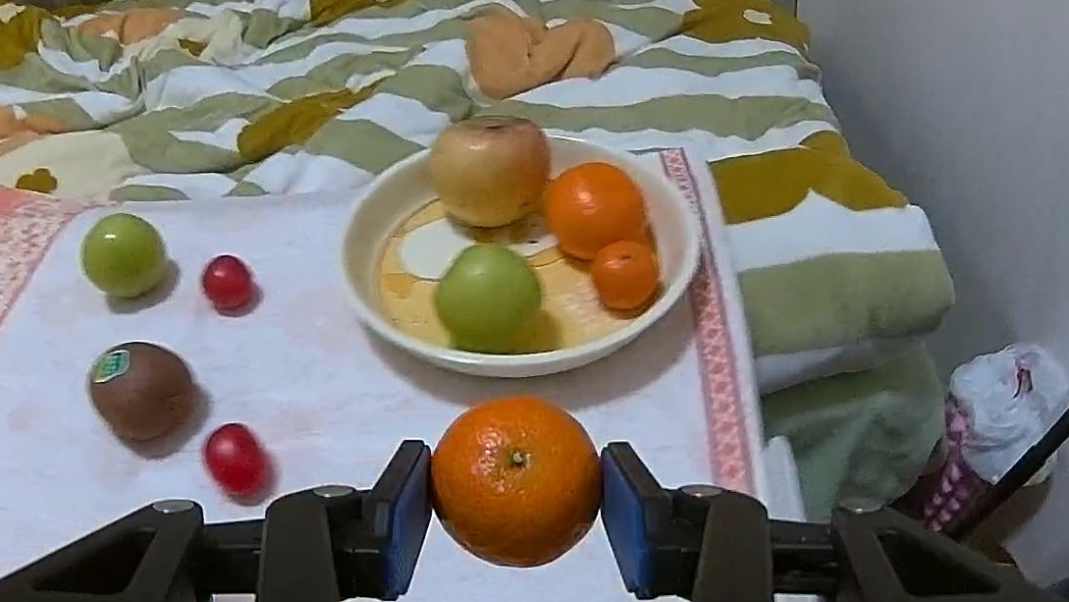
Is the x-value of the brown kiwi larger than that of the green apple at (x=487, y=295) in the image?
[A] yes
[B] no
B
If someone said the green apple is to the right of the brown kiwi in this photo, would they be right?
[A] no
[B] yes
B
